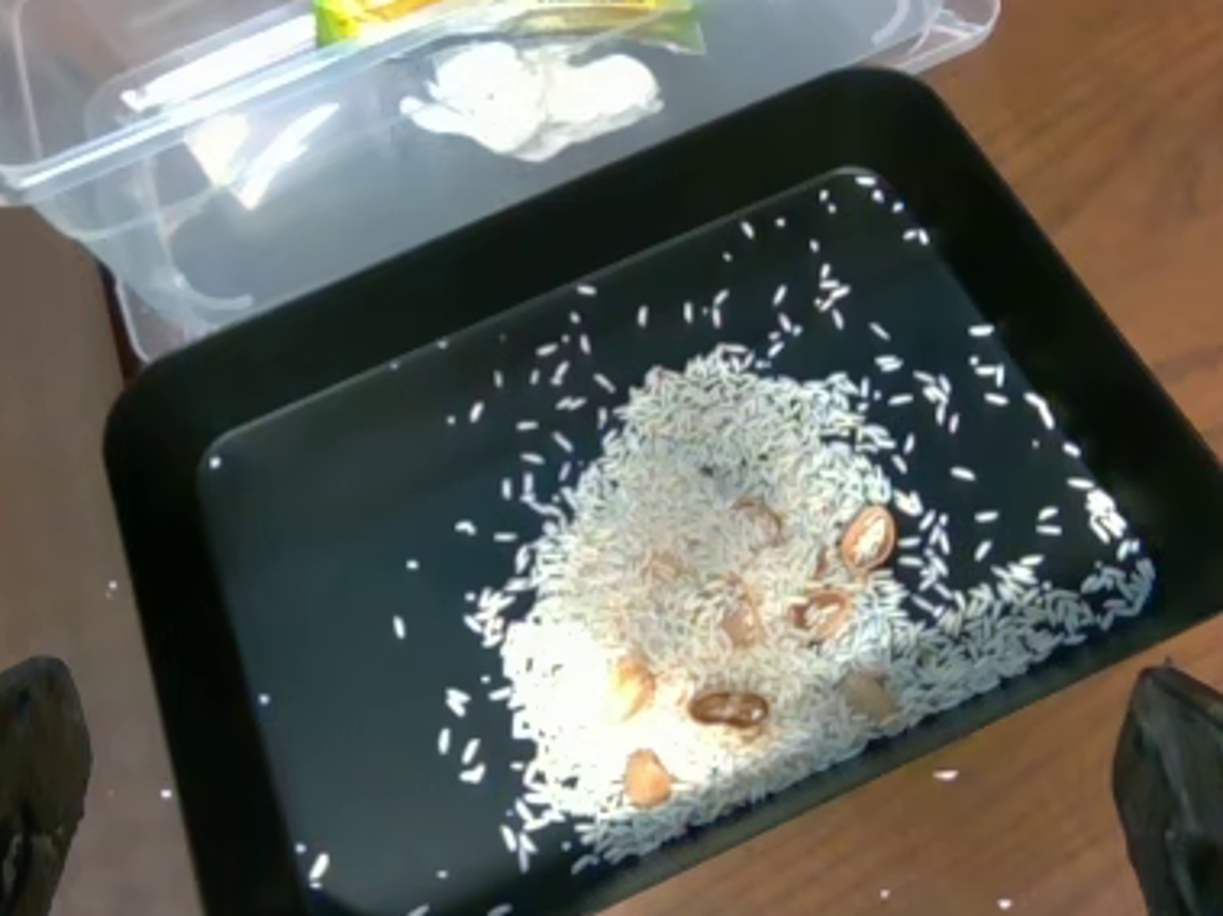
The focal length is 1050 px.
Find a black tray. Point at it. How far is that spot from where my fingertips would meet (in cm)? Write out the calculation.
Where the fingertips would meet: pixel (584, 757), depth: about 9.5 cm
Black tray: pixel (298, 453), depth: about 33.0 cm
Ahead = object depth - fingertip depth = 33.0 - 9.5 = 23.5 cm
Right of the fingertips: about -9.1 cm
Down from the fingertips: about -1.0 cm
Straight-line distance = sqrt(ahead^2 + right^2 + down^2) = sqrt(23.5^2 + (-9.1)^2 + (-1.0)^2) = 25.2 cm
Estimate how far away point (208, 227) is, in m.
0.315
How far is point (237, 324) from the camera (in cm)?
31.3
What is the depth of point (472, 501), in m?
0.316
